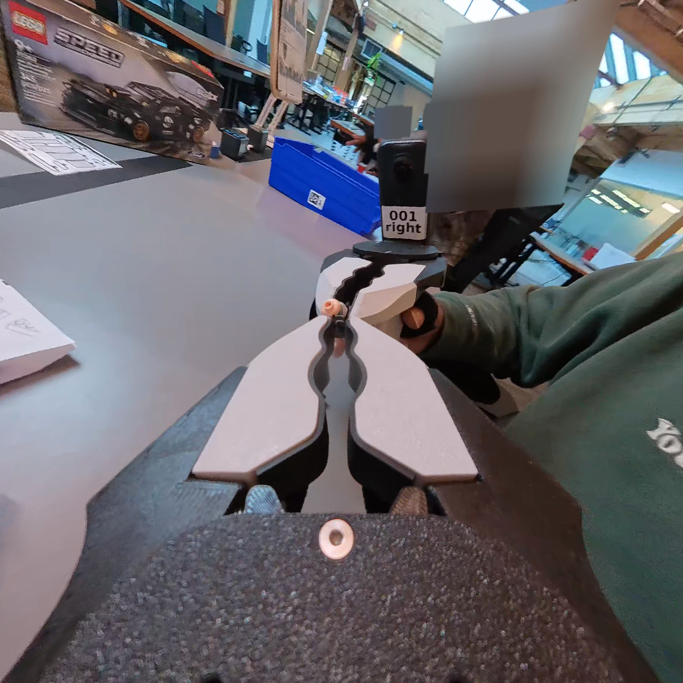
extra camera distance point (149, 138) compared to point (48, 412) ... 32.2 cm
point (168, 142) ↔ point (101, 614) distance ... 68.8 cm
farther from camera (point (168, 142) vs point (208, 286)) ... point (168, 142)
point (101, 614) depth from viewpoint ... 4.0 cm
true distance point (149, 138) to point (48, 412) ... 53.5 cm
